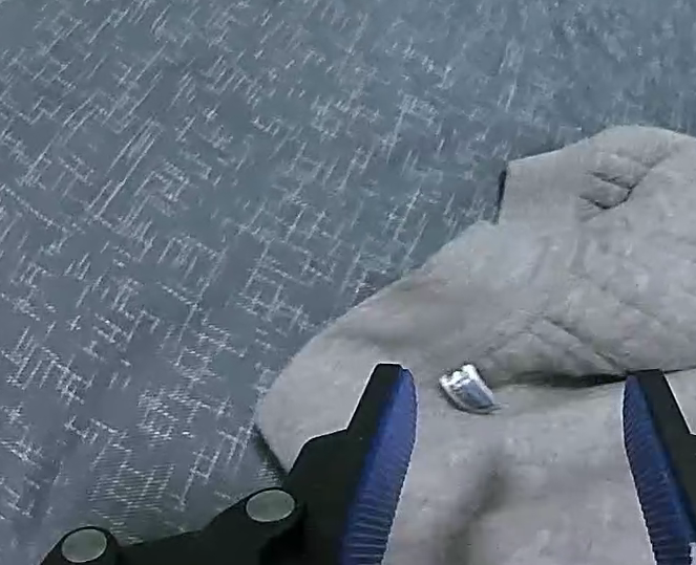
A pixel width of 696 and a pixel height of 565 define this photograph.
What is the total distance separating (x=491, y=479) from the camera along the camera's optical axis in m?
0.22

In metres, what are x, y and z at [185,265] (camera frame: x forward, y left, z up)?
(0.247, 0.063, 0.005)

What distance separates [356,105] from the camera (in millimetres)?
294

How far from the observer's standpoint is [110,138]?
25.6cm

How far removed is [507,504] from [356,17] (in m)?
0.24

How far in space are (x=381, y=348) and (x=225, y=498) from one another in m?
0.08

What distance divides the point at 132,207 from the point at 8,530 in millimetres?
132

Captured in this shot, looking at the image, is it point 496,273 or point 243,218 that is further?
point 243,218

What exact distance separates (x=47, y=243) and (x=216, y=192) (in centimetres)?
7.3

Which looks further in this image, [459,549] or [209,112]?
[209,112]

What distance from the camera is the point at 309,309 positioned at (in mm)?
253

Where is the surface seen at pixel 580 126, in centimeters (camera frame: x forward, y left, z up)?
(32.9, -12.4, 8.4)

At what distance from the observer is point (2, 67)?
252mm

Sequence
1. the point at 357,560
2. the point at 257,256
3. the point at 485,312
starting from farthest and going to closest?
the point at 257,256, the point at 485,312, the point at 357,560

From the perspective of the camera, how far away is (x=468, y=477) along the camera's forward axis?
0.22 m

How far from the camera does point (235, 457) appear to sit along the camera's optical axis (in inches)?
8.90

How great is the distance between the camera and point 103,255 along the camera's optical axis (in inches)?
9.43
